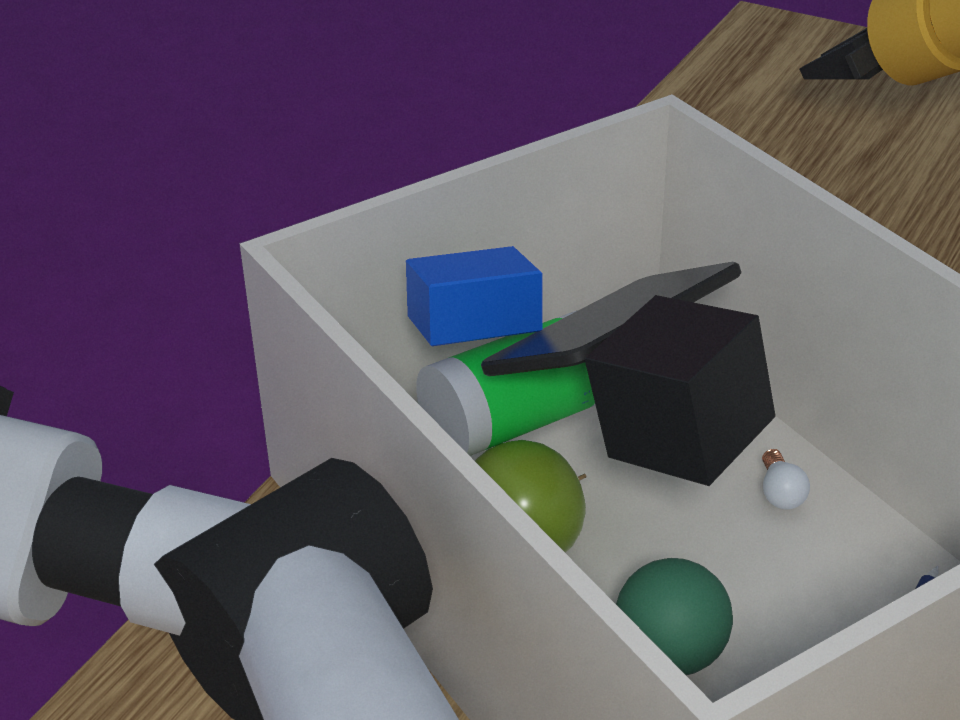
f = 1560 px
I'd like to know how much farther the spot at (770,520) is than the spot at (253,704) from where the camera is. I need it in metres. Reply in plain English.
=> Something like 0.239 metres.
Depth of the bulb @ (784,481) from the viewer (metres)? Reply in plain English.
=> Its depth is about 0.901 metres.
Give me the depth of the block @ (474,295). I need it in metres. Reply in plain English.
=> It's roughly 0.836 metres from the lens.
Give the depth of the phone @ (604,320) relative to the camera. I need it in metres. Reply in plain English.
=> Looks like 0.829 metres.
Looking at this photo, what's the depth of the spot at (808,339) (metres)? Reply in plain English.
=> 0.930 metres from the camera.
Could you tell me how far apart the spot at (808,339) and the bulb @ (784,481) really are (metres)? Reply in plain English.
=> 0.090 metres or so.
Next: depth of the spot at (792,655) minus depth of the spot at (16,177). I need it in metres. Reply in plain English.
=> Approximately -2.199 metres.
